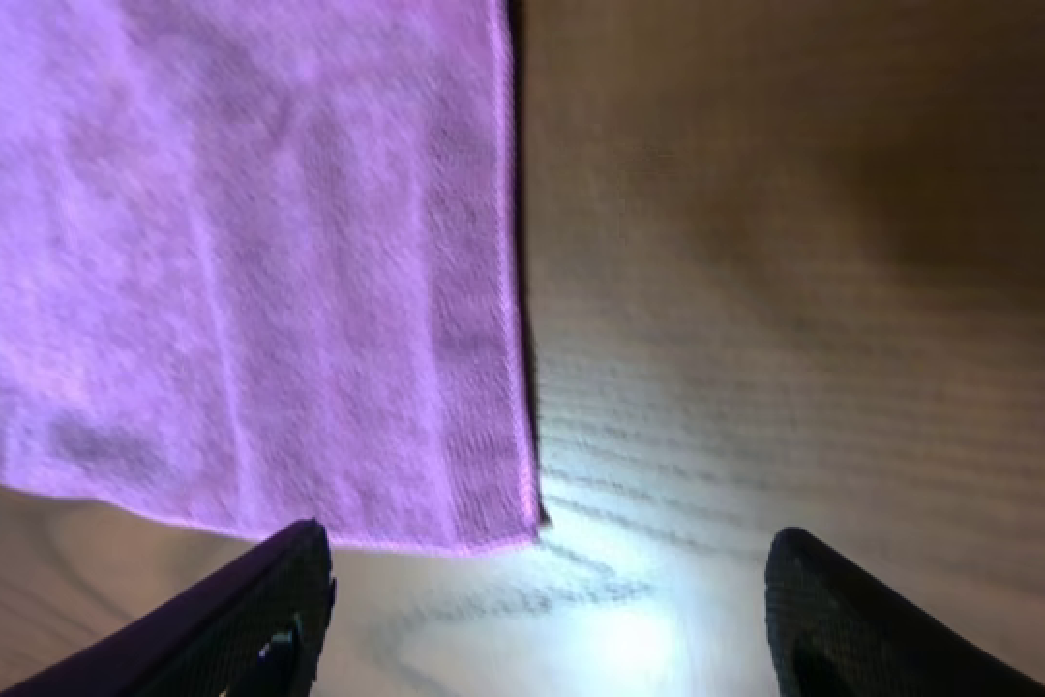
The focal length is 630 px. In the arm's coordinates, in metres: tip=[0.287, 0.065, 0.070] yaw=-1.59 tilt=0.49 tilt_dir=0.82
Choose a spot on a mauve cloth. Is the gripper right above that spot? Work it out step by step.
Mauve cloth: at (227, 328)
Where the gripper would land: (657, 445)
Error right in the picture ≈ -0.152 m
Error up in the picture ≈ 0.027 m
Picture right, in the arm's axes = (cos(yaw), sin(yaw)) = (cos(-1.59), sin(-1.59)) = (-0.019, -1.000)
Picture up, in the arm's axes = (-sin(yaw), cos(yaw)) = (1.000, -0.019)
Move = error right × picture right + error up × picture up = -0.152 × (-0.019, -1.000) + 0.027 × (1.000, -0.019) = (0.030, 0.151) m
Target = tip + move = (0.287, 0.065) + (0.030, 0.151) = (0.317, 0.216) m
Length of the move = √(0.030² + 0.151²) = 0.154 m
Lined up (within 0.02 m)? 0.154 ≥ 0.02, so no
